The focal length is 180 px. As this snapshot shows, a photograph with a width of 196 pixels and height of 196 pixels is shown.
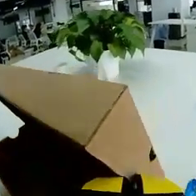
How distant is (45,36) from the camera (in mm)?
5405

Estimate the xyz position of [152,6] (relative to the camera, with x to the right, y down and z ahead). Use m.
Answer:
(1.587, -2.866, 4.764)

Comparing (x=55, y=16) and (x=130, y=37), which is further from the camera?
(x=55, y=16)

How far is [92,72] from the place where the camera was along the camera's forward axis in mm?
761

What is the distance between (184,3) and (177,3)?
0.931 ft

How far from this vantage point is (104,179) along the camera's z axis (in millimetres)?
98

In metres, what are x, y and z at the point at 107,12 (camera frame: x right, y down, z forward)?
(0.024, -0.314, 0.600)

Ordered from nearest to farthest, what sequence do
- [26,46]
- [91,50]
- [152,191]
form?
[152,191], [91,50], [26,46]

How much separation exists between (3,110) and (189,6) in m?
5.671

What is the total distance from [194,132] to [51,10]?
22.879 ft

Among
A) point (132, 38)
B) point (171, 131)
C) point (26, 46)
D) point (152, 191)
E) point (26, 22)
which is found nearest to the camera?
point (152, 191)

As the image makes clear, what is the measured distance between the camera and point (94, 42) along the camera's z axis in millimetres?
583

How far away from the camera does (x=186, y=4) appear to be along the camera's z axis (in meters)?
4.313

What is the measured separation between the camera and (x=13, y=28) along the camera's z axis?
5.563m

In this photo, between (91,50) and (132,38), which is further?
(132,38)

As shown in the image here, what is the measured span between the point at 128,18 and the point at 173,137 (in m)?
0.487

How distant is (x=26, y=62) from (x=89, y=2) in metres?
5.340

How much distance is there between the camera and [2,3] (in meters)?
5.041

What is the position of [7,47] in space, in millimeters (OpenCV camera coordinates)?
(-2940, -1502, 4906)

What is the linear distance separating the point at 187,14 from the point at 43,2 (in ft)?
16.839

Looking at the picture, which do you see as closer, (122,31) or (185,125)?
(185,125)

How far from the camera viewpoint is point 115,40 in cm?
63.2

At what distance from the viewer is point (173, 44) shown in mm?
3844
